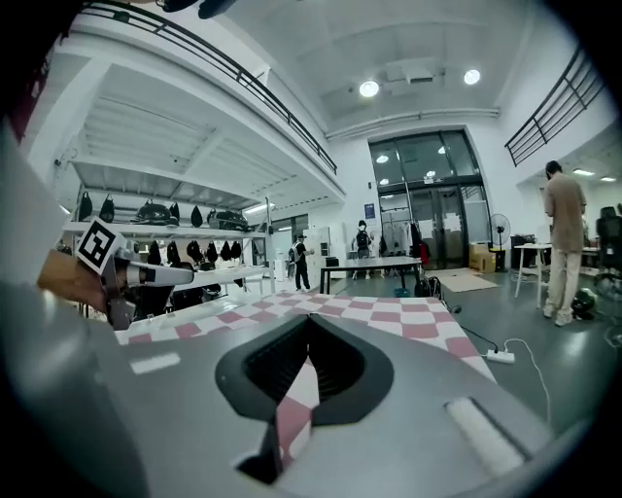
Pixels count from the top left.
From the viewpoint of this photo, the surface at (415,270) is 1.38 meters away.
Of the cloth located at (389,316) and the surface at (384,121), the lower depth value goes to the cloth located at (389,316).
Relative to the camera, the surface at (431,158) sits at a depth of 3.56 meters.
From the viewpoint of this photo, the surface at (419,174) is 3.80 meters away.
